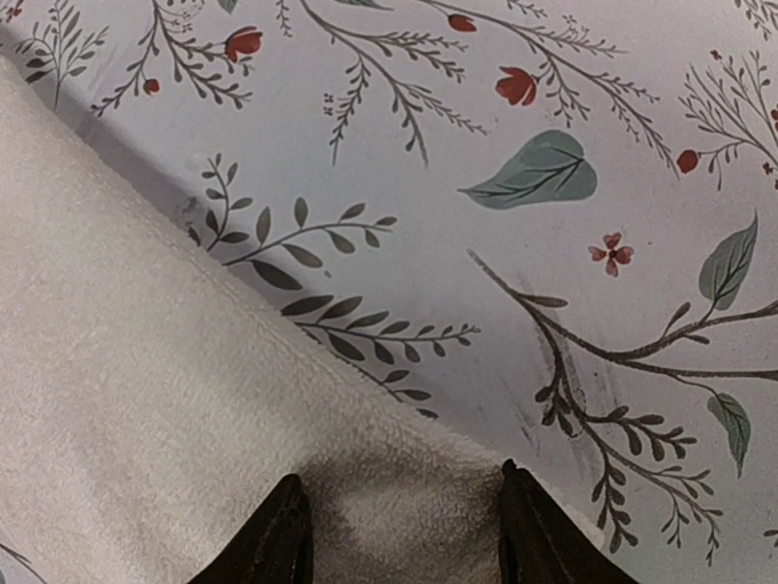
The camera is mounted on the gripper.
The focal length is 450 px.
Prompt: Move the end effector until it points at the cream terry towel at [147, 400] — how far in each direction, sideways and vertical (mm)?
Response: It needs 62 mm to the left and 16 mm up.

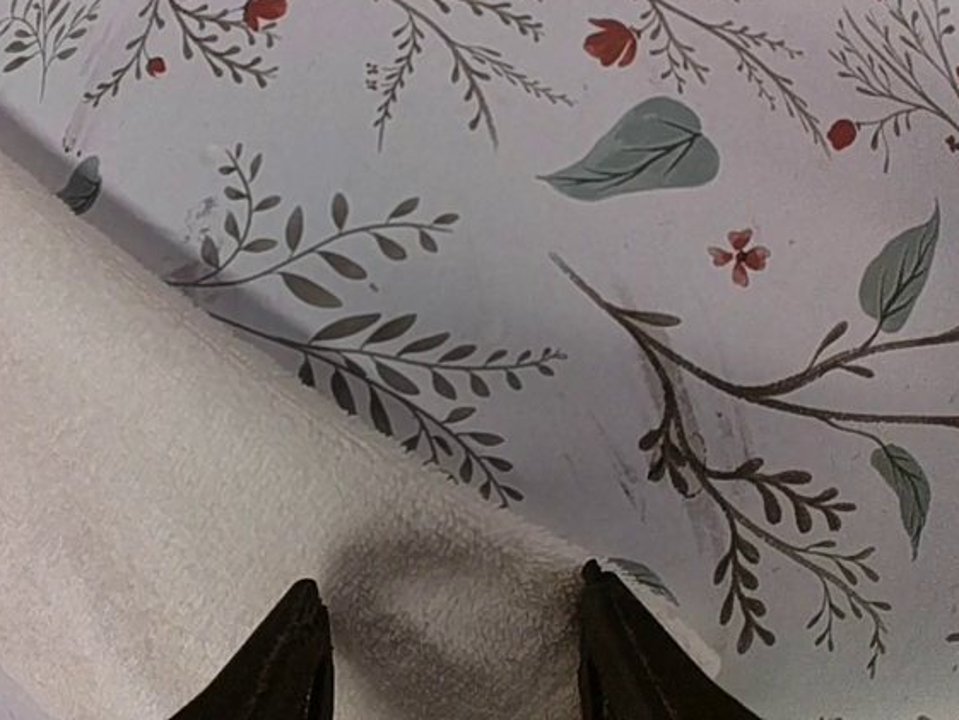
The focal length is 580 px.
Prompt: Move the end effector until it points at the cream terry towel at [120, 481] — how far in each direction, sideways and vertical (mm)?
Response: It needs 67 mm to the left and 12 mm up.

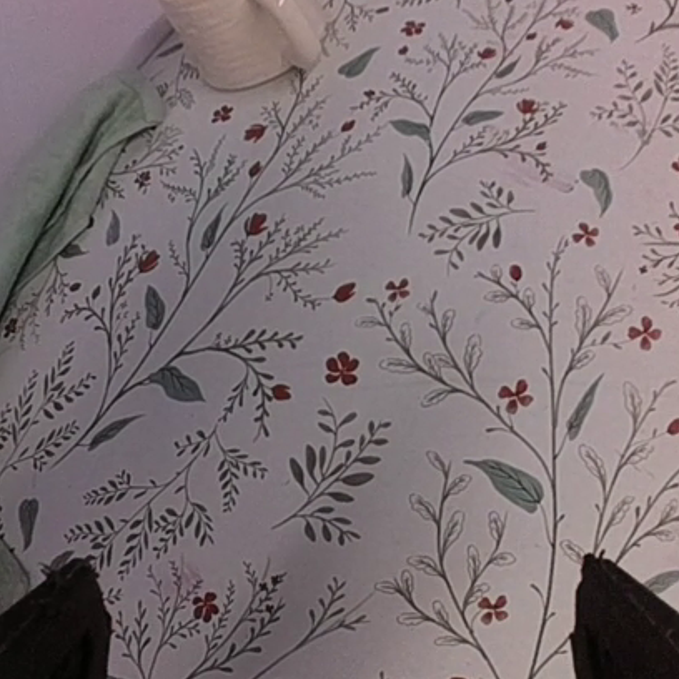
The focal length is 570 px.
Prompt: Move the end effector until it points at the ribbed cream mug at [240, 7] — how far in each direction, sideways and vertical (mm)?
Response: It needs 61 mm to the left and 122 mm up.

